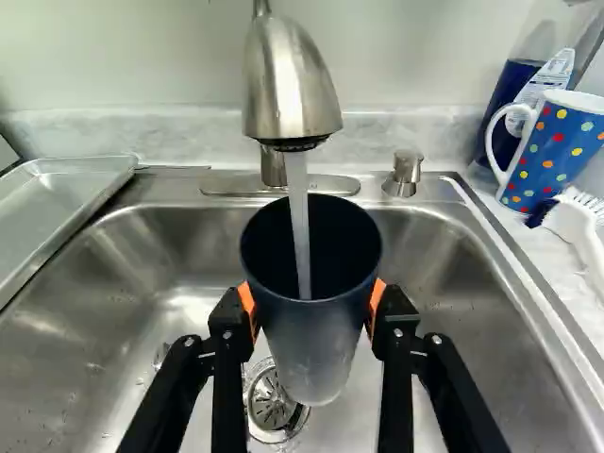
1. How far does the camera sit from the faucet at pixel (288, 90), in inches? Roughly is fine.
4
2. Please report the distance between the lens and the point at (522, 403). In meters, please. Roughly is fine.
0.22
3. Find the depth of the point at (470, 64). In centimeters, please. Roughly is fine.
34
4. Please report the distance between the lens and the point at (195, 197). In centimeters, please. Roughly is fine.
36
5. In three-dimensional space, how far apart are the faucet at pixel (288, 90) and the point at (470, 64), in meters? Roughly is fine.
0.41
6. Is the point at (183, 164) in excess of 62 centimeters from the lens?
No.
